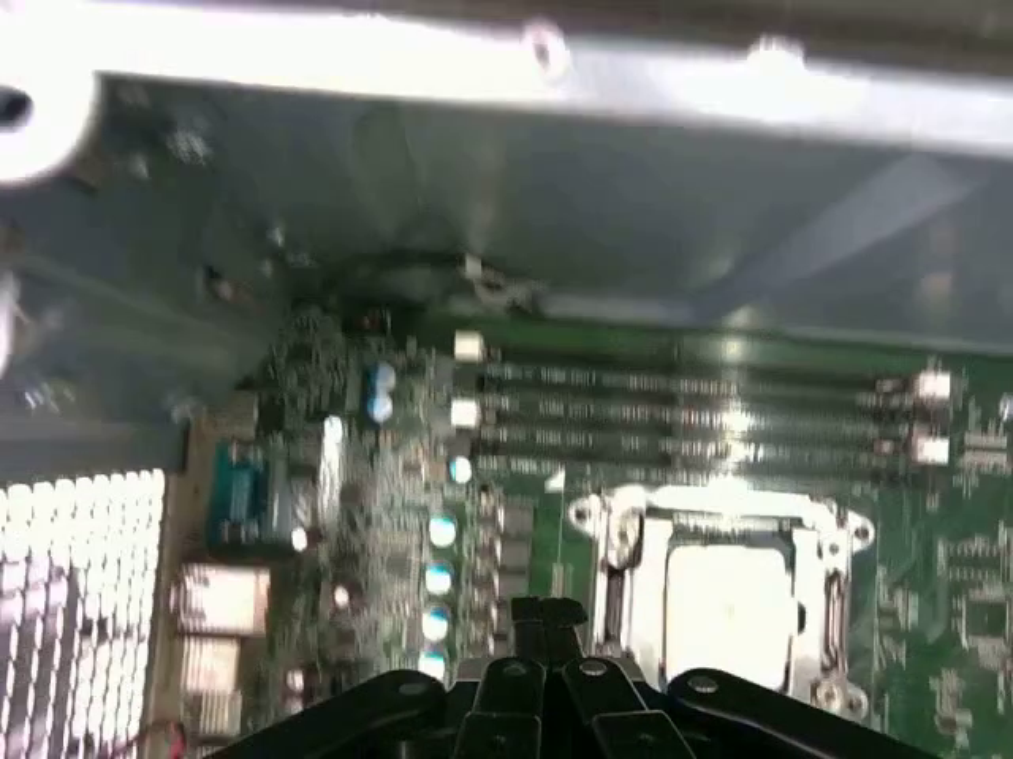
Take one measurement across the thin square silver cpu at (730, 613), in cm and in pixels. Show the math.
Physical span ≈ 4.3 cm
Endpoints: (664, 608), (797, 619)
Span in the image = √((797 - 664)² + (619 - 608)²) = 133 px
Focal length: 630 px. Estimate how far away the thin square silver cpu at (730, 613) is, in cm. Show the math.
Distance from the camera = focal length · physical span / span in the image = 630 · 4.3 / 133 = 20.4 cm
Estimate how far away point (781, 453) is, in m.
0.207
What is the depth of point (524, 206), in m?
0.126
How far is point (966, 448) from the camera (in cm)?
21.2
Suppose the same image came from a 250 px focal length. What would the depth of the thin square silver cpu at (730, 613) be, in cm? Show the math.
Distance from the camera = focal length · physical span / span in the image = 250 · 4.3 / 133 = 8.1 cm
